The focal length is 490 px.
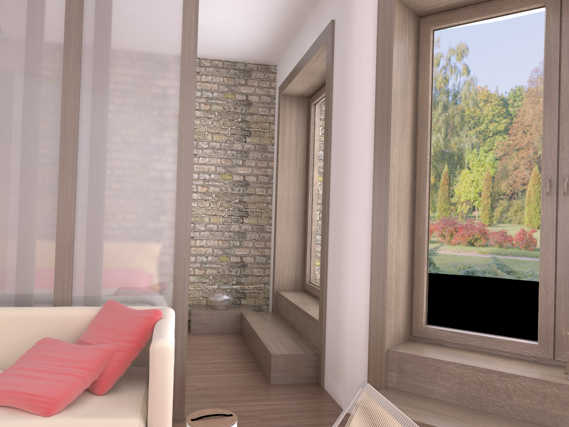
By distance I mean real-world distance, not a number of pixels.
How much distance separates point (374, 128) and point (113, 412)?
2.24 meters

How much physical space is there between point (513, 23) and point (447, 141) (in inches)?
32.6

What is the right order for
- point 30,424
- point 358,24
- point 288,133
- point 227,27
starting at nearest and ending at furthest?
point 30,424 < point 358,24 < point 227,27 < point 288,133

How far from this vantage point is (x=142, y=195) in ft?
10.2

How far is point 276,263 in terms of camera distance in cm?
571

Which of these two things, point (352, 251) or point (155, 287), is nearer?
point (155, 287)

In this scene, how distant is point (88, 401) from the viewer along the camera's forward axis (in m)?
2.22

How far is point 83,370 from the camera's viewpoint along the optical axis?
7.42 feet

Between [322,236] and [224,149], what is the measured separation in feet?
8.32

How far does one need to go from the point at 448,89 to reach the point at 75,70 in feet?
7.93

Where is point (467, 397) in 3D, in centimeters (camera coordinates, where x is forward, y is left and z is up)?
(286, -106, -107)

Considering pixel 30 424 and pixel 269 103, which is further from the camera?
pixel 269 103

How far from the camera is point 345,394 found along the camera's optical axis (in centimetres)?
334

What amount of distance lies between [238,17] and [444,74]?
228 centimetres

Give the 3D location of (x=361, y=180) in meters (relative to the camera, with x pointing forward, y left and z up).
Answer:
(3.33, -0.52, 0.22)

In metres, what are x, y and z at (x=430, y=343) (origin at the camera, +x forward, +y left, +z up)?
(3.35, -0.99, -0.89)

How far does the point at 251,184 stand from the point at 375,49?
3.07m

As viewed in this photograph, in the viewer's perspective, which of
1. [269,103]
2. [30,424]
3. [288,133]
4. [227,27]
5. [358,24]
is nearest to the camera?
[30,424]

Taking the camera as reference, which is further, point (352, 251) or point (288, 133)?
point (288, 133)

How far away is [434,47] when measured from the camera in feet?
11.2

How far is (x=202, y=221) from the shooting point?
5.97 meters

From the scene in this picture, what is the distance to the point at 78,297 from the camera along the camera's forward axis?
3009mm

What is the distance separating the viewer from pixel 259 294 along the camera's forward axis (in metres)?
6.11
